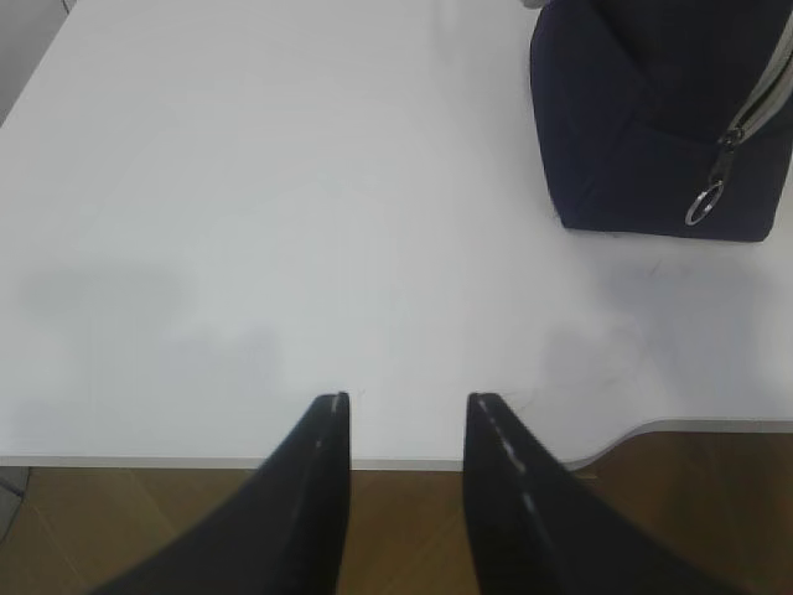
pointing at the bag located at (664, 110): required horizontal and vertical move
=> right by 0.13m and up by 0.04m
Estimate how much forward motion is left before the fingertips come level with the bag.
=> 0.21m
